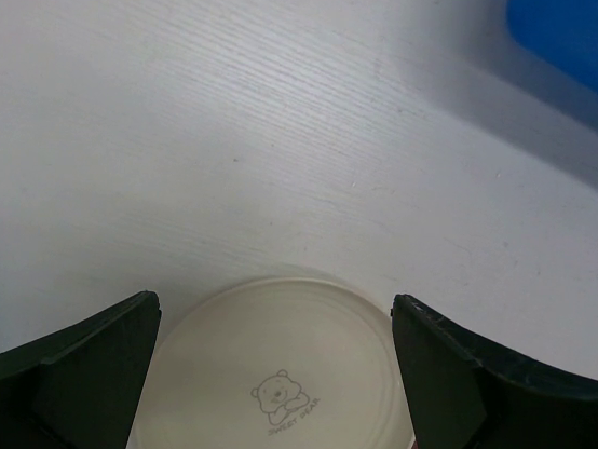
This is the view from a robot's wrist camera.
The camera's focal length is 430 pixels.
How far is the blue plastic bin located at (588, 32) from where the fingertips are? Reply in plain English. Straight-line range from the fingertips to the blue plastic bin located at (588, 32): 9.4 in.
